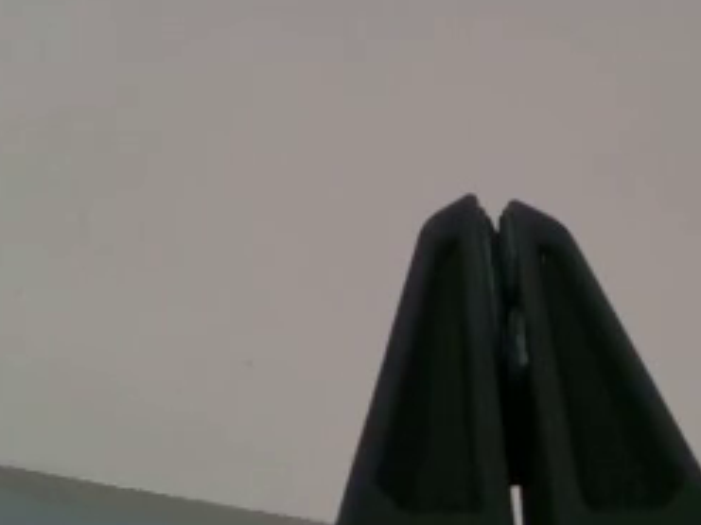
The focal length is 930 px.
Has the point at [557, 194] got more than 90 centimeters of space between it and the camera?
No.

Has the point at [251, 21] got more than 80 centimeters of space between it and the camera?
No.

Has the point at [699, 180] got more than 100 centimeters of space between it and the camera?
No.

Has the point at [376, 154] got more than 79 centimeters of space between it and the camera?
No.

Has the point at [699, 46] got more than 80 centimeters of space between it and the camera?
No.

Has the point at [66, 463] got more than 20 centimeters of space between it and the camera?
Yes.

